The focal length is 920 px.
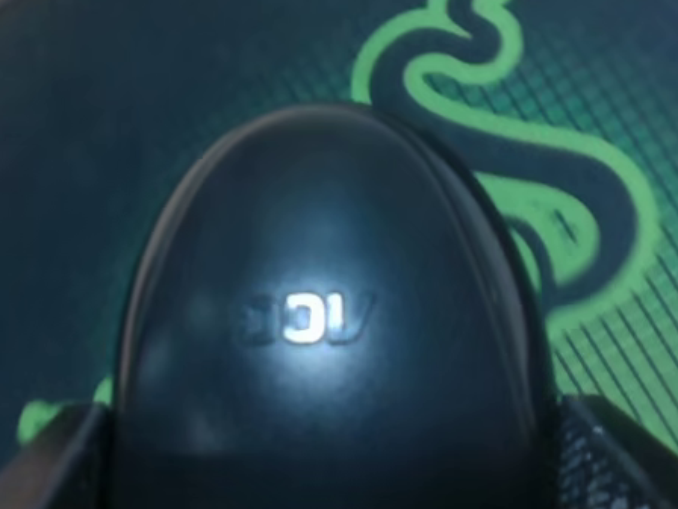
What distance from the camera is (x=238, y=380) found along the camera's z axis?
0.333 feet

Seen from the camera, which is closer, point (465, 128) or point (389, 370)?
point (389, 370)

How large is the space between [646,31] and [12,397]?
5.68 inches

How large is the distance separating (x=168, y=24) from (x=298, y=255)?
0.308 feet

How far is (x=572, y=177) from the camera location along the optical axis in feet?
0.558

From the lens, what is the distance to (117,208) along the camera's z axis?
0.186m

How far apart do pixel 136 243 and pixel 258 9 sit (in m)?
0.053

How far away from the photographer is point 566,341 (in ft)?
0.567

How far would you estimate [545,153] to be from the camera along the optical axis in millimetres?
170

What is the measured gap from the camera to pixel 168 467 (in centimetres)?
10.2

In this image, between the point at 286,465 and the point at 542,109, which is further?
the point at 542,109

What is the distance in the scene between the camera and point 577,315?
17.2cm

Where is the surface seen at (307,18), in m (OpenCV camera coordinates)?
(-0.006, -0.045, 0.177)

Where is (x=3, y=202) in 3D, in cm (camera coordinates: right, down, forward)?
(-7.0, -1.1, 19.0)

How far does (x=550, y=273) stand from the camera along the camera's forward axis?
6.77 inches

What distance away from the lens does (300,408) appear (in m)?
0.101

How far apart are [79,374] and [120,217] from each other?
3.4 centimetres

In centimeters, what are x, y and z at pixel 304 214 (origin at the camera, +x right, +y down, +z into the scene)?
(-0.4, -0.5, 10.5)

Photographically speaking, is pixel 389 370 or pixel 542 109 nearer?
pixel 389 370
